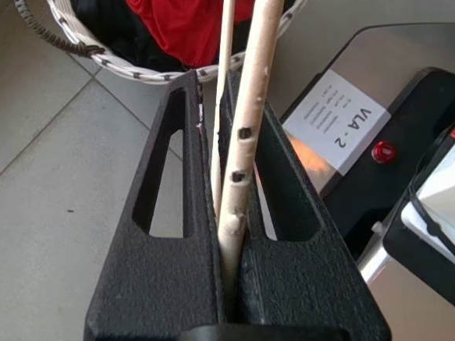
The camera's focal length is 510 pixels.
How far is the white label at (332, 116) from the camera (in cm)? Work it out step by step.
Physical size ≈ 10.2 cm
Opposite edges: (305, 96), (367, 143)
Size in pixels = √((367 - 305)² + (143 - 96)²) = 78 px
Distance from the camera = focal length × physical size / size in pixels = 510 × 10.2 / 78 = 66.7 cm
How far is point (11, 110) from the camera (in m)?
1.015
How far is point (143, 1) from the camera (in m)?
0.662
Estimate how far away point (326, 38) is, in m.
0.984
